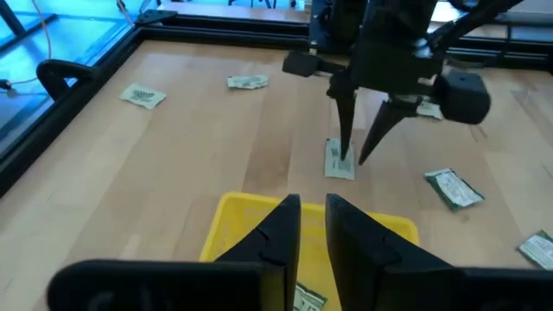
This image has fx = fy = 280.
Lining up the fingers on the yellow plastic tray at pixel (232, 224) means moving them 50 millimetres left and 76 millimetres down.
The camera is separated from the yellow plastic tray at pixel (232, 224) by 234 millimetres.
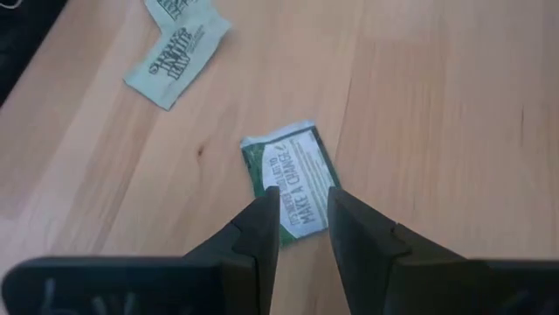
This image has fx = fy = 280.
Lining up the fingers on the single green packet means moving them 5 millimetres left and 2 millimetres up.
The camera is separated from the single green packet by 127 millimetres.
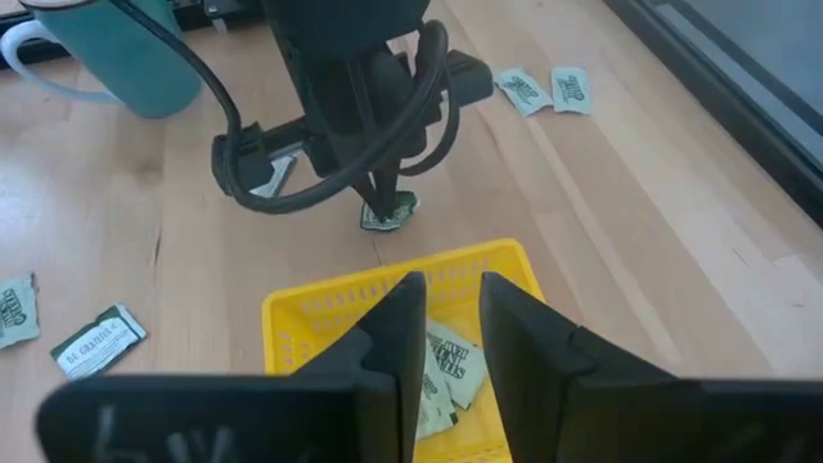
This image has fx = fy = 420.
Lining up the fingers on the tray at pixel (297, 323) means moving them 80 millimetres left and 86 millimetres down.
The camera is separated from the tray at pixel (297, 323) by 252 millimetres.
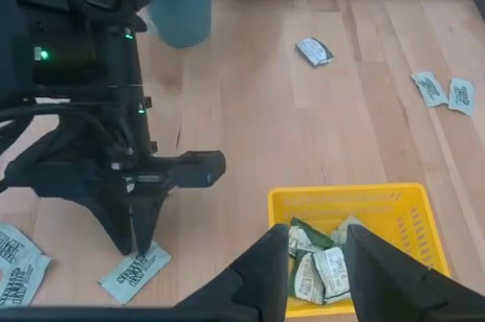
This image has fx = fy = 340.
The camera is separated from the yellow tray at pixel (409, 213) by 342 millimetres.
